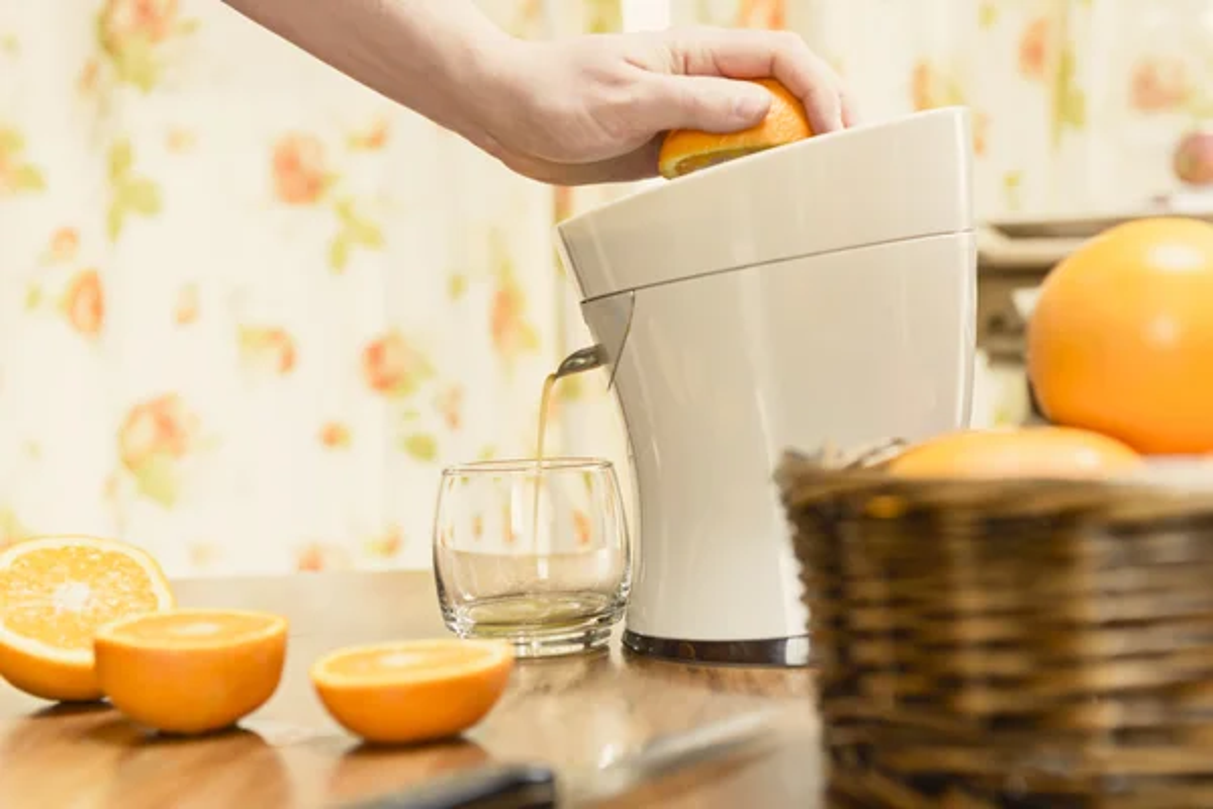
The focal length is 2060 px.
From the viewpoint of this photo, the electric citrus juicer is 85 centimetres away.
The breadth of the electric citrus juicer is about 18 centimetres.
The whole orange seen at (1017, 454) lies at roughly 62 centimetres from the camera.
